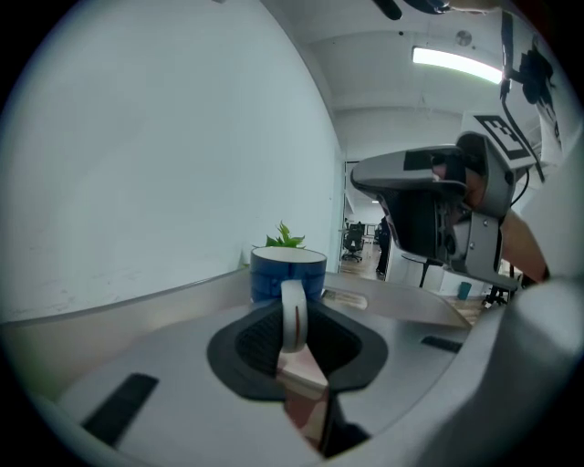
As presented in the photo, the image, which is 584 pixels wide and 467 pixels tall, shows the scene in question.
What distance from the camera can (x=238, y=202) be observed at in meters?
0.447

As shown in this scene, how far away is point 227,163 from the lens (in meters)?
0.381

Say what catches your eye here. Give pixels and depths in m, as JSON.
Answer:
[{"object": "cup", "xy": [287, 272], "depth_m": 0.101}]

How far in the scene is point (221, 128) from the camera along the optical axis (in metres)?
0.329

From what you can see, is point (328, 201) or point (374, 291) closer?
point (374, 291)

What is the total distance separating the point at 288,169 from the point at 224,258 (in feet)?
1.843

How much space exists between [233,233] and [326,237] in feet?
4.082

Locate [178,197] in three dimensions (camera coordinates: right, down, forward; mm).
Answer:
(-275, -85, 270)

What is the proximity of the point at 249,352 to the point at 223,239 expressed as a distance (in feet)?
1.317

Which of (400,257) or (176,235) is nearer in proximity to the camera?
(176,235)

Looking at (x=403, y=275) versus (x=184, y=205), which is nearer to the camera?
(x=184, y=205)

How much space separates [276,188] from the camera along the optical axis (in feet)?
2.069

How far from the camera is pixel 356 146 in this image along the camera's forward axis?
85.40 inches

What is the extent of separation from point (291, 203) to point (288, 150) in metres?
0.303

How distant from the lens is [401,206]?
0.119m

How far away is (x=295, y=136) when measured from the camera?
732mm

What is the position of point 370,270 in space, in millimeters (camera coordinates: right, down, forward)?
(1921, 931, 3039)

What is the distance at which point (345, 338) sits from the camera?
6.0 centimetres
